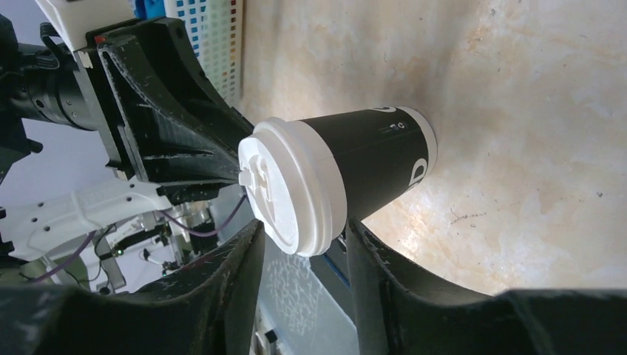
The distance separating the lid at (285, 186) from the fingertips is 2.6 centimetres.
